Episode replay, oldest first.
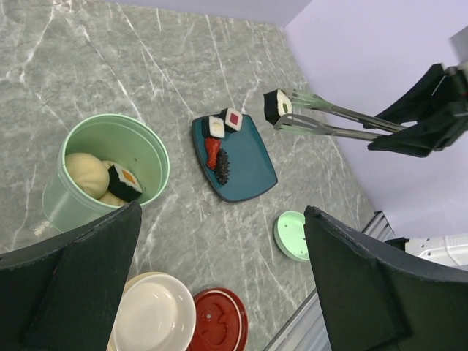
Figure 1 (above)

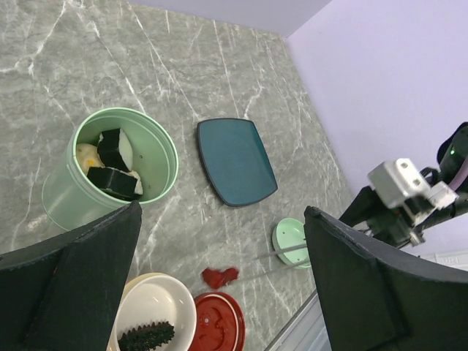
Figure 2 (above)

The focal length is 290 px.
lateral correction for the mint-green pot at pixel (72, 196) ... left
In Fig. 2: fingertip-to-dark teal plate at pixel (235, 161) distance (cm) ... 44.5
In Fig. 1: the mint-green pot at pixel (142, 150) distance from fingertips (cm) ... 22.9
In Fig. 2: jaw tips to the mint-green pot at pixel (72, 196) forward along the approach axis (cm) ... 8.3
